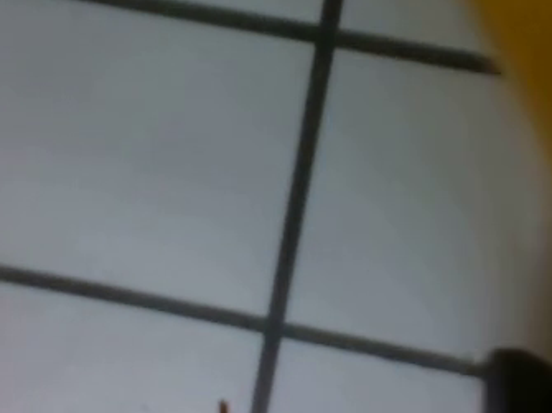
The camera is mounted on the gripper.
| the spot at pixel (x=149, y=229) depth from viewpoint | 13.7 centimetres |
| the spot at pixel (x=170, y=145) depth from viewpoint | 13.5 centimetres |
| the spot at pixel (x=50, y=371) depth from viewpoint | 14.4 centimetres |
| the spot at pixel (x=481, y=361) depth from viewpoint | 13.5 centimetres |
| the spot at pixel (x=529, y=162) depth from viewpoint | 12.5 centimetres |
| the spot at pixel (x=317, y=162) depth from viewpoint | 13.1 centimetres |
